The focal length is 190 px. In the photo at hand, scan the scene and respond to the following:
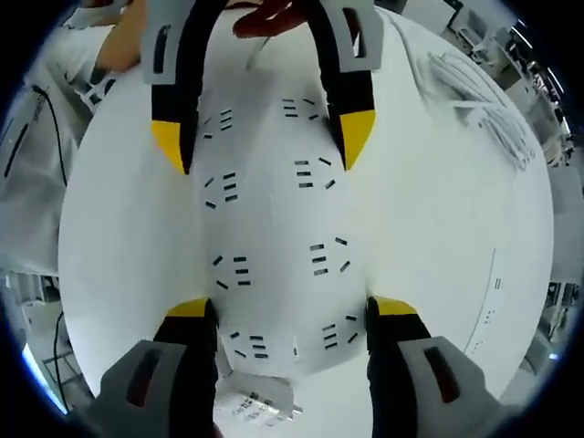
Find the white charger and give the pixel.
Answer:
[255,406]

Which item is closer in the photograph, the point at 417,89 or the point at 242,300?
the point at 242,300

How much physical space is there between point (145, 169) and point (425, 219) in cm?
24.4

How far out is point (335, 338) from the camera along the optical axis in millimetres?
95

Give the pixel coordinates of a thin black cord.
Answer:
[19, 142]

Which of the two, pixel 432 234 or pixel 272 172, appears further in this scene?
pixel 432 234

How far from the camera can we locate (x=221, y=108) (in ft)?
0.37

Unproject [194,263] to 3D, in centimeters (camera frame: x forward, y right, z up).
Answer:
(12.5, -7.0, -3.2)

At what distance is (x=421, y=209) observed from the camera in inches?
5.08

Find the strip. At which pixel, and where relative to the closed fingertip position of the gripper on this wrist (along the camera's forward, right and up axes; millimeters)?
(274,227), offset (-28, -20, 51)

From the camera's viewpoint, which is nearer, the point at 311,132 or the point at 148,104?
the point at 311,132

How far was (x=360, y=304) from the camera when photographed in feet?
0.33

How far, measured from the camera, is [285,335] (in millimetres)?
92

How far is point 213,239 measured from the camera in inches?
4.07

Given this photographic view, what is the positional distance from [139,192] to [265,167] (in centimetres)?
12.5

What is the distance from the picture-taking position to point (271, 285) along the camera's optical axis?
0.10 metres

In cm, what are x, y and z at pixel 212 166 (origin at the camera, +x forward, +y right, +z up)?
(10.5, -4.7, 3.1)

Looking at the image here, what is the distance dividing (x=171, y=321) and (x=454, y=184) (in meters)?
0.23

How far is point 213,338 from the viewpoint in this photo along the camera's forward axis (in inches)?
3.04

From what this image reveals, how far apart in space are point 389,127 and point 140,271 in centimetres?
24.8
